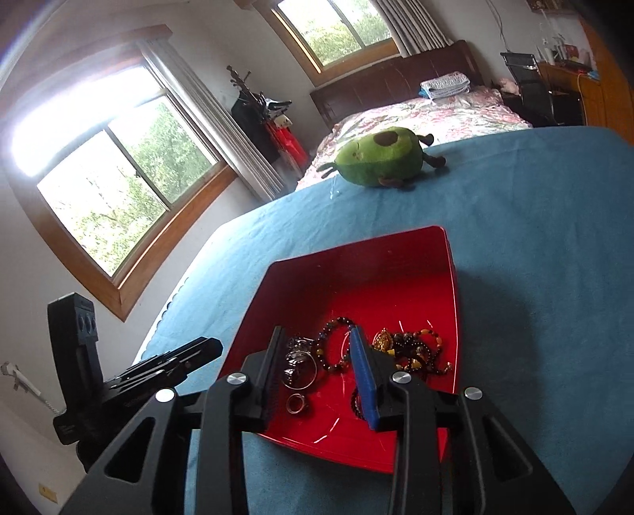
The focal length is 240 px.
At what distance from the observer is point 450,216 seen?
12.46 inches

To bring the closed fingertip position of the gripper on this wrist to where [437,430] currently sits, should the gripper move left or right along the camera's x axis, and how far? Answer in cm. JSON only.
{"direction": "right", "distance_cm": 3.3}

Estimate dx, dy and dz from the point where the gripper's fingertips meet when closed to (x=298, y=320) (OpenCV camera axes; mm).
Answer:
(-28, 37, 222)

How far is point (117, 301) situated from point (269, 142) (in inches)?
75.28

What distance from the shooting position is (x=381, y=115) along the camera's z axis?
1769 millimetres

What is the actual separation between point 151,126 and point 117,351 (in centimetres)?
162.3

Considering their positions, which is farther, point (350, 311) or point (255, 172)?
point (255, 172)

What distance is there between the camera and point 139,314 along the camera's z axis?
3.780 ft

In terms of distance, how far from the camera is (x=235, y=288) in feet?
1.696

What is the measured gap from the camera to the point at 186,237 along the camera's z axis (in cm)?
148.9

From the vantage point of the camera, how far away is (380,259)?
29.3cm

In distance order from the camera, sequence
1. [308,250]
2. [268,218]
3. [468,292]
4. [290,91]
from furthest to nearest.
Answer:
[290,91]
[268,218]
[308,250]
[468,292]

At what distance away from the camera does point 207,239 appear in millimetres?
1628

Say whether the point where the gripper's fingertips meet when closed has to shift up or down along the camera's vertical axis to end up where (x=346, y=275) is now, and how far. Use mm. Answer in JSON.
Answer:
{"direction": "up", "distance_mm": 29}

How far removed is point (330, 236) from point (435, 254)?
0.229 meters

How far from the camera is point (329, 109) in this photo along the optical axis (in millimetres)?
2252

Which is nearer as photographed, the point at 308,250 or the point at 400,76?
the point at 308,250

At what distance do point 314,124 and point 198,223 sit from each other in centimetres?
176.1

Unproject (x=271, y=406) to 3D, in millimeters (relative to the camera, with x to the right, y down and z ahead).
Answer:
(-15, 47, 74)

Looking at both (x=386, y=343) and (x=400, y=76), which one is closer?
(x=386, y=343)

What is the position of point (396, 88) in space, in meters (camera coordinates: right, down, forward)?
(0.796, -1.810, 1.837)

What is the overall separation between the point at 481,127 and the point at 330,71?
5.877 ft

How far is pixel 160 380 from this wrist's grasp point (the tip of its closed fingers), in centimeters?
11.5

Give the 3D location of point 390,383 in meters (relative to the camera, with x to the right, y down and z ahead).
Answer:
(0.026, 0.040, 0.076)

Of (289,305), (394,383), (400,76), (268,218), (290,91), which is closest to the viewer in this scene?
(394,383)

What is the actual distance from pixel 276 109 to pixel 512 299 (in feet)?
7.794

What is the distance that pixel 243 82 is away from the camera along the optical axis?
5.644 feet
